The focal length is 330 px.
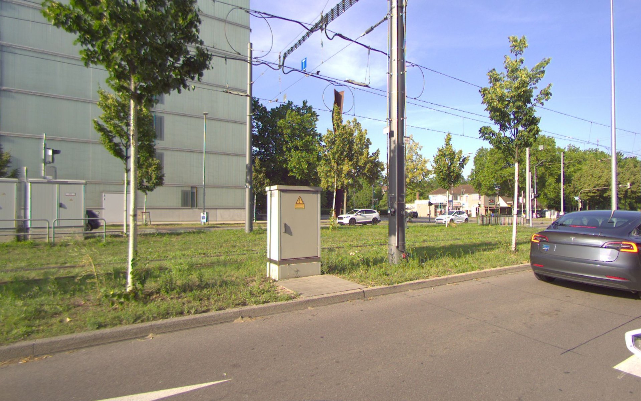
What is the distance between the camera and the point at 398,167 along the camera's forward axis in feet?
24.8

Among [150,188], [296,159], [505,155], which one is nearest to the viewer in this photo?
[505,155]

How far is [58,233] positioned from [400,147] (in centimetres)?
1294

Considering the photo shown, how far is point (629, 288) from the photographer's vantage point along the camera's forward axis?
5.28m

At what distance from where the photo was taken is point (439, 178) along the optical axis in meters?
24.2

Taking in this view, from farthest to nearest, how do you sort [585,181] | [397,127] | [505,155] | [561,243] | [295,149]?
[585,181] > [295,149] > [505,155] > [397,127] > [561,243]

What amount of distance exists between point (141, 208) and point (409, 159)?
103 ft

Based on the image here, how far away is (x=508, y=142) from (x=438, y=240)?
14.4 ft

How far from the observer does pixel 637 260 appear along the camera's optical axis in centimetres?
514

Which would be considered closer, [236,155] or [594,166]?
[236,155]

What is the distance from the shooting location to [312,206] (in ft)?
20.8

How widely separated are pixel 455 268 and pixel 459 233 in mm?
10456

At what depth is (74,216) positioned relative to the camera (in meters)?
11.5

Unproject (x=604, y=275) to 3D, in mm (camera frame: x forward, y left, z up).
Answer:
(5232, -4487, -1102)

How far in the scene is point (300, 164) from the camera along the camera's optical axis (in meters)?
40.1

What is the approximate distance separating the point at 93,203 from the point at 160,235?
2189 centimetres

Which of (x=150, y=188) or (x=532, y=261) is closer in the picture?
(x=532, y=261)

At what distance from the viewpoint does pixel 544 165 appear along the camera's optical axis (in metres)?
65.2

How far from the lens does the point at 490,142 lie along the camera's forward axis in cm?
1014

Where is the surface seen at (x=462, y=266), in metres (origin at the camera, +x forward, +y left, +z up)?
(7.10, -3.02, -1.32)

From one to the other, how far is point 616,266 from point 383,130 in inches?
185

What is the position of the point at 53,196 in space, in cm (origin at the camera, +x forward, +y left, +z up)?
(1229, 1009, 21)
